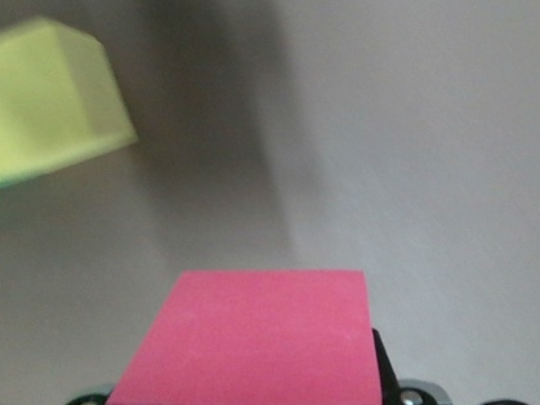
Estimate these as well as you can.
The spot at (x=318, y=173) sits 28.9 cm from the camera.
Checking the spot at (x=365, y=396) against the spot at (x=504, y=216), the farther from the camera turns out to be the spot at (x=504, y=216).
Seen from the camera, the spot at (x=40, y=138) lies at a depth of 22.8 cm.
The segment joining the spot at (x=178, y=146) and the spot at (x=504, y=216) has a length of 19.6 cm.
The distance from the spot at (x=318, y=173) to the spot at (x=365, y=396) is 18.5 cm.
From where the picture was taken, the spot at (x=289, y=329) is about 14.2 cm away.
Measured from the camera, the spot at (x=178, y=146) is 29.1 cm away.
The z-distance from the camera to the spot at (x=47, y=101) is 22.5 cm.
